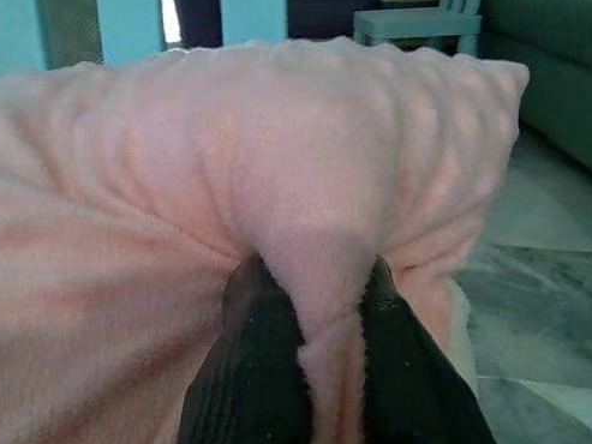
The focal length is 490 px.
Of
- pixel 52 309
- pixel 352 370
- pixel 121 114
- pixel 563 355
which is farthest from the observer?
pixel 563 355

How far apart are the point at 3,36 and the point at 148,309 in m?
0.376

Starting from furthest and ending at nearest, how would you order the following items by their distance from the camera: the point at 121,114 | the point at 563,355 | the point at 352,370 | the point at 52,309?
the point at 563,355 → the point at 121,114 → the point at 52,309 → the point at 352,370

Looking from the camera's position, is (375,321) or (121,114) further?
(121,114)

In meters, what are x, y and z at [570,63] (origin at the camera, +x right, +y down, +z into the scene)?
(0.539, -0.312, 1.002)

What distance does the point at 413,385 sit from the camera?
2.36 inches

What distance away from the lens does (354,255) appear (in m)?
0.070

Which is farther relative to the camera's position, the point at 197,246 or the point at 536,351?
the point at 536,351

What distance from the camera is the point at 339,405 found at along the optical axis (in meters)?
0.061

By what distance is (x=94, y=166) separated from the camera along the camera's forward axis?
11.0 cm

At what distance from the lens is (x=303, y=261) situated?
0.227 ft

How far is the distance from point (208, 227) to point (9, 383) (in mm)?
44

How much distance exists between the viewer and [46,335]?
0.082m

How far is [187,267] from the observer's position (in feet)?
0.318

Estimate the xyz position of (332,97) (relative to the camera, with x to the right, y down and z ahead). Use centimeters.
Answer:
(0.6, -2.3, 9.1)

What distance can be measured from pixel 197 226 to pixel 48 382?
0.039 metres

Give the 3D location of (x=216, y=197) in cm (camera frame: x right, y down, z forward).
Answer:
(-1.5, -0.5, 9.3)

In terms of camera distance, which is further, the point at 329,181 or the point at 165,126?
the point at 165,126

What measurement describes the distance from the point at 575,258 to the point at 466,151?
85.8 cm

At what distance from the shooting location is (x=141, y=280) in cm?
9.3

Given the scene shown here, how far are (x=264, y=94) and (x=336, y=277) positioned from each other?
44 millimetres

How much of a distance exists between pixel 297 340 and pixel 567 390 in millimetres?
694

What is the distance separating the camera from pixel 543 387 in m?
0.637
